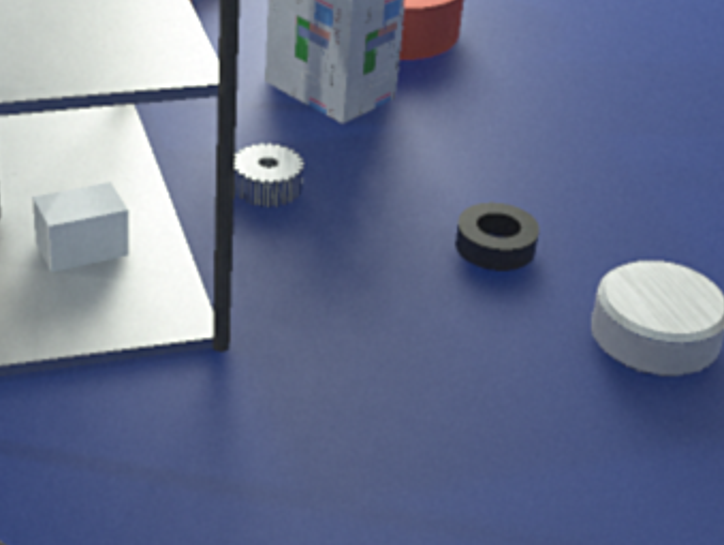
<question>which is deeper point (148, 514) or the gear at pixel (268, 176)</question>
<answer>The gear at pixel (268, 176).</answer>
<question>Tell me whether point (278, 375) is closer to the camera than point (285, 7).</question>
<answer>Yes.</answer>
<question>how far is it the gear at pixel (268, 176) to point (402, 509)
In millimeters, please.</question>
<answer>320 mm.</answer>
